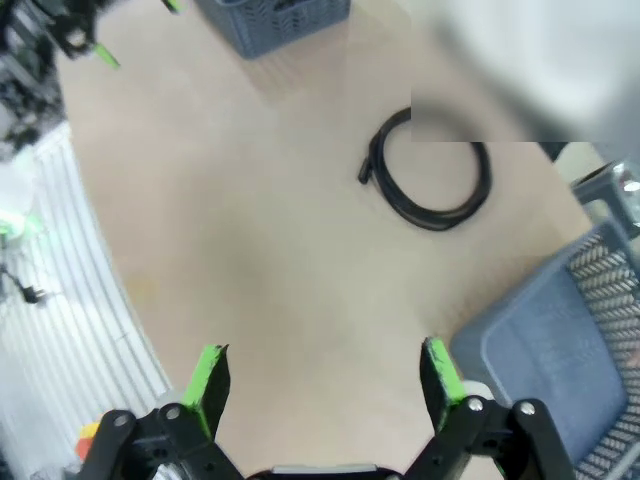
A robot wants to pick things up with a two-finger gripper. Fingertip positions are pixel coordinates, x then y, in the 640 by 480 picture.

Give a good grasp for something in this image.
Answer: [[375, 209], [399, 169]]

